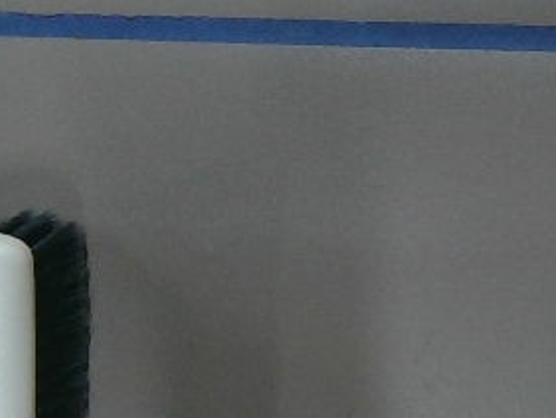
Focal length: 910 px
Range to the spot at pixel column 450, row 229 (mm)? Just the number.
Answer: 353
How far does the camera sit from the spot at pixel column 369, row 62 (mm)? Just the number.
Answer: 359
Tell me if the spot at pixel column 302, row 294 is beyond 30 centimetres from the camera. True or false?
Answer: true
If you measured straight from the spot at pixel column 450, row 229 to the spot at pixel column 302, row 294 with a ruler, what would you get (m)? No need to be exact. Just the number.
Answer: 0.06
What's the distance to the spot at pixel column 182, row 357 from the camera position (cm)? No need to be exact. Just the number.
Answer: 38
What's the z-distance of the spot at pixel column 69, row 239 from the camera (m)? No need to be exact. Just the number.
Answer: 0.38
